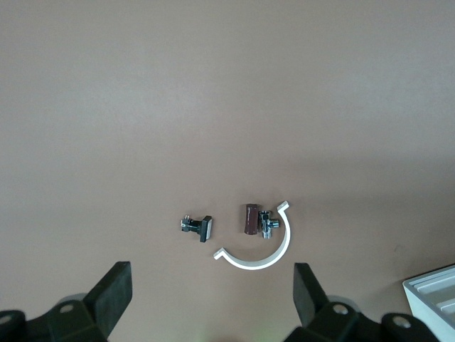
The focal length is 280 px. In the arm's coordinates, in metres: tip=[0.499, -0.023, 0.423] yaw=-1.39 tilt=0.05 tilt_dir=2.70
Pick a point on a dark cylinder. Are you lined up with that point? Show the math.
Dark cylinder: at (252, 221)
Spot straight below the gripper: (231, 177)
Offset right in the picture: about 0.042 m
Offset up in the picture: about -0.090 m
Picture right, in the arm's axes = (cos(yaw), sin(yaw)) = (cos(-1.39), sin(-1.39)) = (0.180, -0.984)
Picture up, in the arm's axes = (-sin(yaw), cos(yaw)) = (0.984, 0.180)
Move = offset right * picture right + offset up * picture up = 0.042 * (0.180, -0.984) + (-0.090) * (0.984, 0.180) = (-0.081, -0.058) m
Goal = tip + move = (0.499, -0.023) + (-0.081, -0.058) = (0.418, -0.081) m
Length of the move = sqrt((-0.081)^2 + (-0.058)^2) = 0.100 m
Lined up (within 0.02 m)? 0.100 >= 0.02, so no
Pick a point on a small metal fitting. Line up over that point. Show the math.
Small metal fitting: at (269, 224)
Spot straight below the gripper: (231, 177)
Offset right in the picture: about 0.078 m
Offset up in the picture: about -0.100 m
Picture right, in the arm's axes = (cos(yaw), sin(yaw)) = (cos(-1.39), sin(-1.39)) = (0.180, -0.984)
Picture up, in the arm's axes = (-sin(yaw), cos(yaw)) = (0.984, 0.180)
Move = offset right * picture right + offset up * picture up = 0.078 * (0.180, -0.984) + (-0.100) * (0.984, 0.180) = (-0.084, -0.095) m
Goal = tip + move = (0.499, -0.023) + (-0.084, -0.095) = (0.415, -0.118) m
Length of the move = sqrt((-0.084)^2 + (-0.095)^2) = 0.127 m
Already lined up (within 0.02 m)? 0.127 >= 0.02, so no
